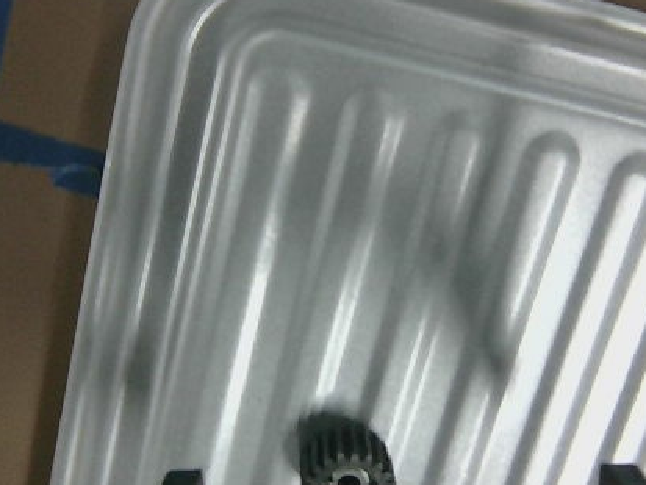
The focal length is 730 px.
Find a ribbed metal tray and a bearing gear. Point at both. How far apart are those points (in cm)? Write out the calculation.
Ribbed metal tray: pixel (499, 219), depth ~ 16.1 cm
Bearing gear: pixel (346, 470), depth ~ 16.4 cm
Offset in the image plane ~ 6.6 cm
Depth offset = 16.4 - 16.1 = 0.3 cm
Straight-line distance = sqrt(offset in the image plane**2 + depth offset**2) = sqrt(6.6**2 + 0.3**2) = 6.6 cm
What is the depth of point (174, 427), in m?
0.168
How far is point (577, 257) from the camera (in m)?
0.165
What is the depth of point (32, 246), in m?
0.157
